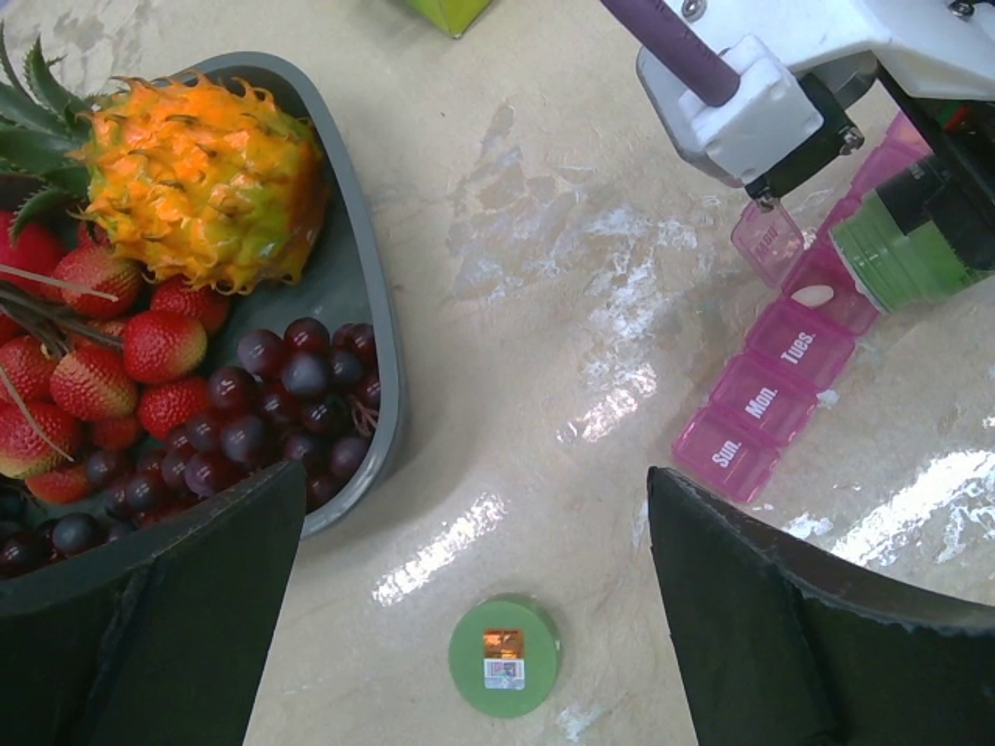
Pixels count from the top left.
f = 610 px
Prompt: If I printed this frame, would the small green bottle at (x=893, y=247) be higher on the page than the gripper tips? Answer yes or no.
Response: Yes

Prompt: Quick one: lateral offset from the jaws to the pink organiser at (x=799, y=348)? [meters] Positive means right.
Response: +0.134

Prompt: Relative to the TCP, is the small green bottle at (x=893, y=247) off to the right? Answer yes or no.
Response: Yes

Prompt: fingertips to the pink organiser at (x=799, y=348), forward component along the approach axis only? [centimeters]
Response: 9.9

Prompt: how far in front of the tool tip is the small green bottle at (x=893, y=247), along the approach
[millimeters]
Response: 96

